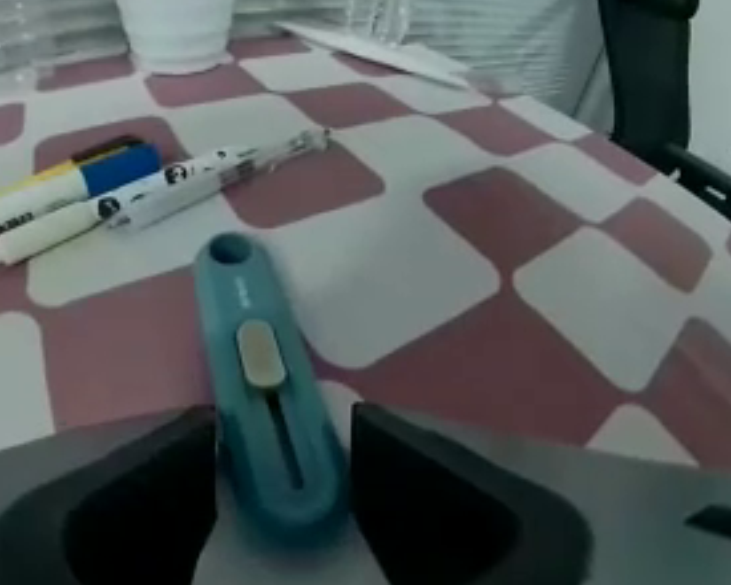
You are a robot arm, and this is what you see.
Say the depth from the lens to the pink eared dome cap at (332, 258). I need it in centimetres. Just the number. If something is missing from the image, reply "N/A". N/A
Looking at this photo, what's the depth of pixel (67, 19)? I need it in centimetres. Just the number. 25.0
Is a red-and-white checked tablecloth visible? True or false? true
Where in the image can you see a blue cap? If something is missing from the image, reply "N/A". (123, 166)
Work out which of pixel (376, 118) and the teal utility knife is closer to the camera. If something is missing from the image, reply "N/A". teal utility knife
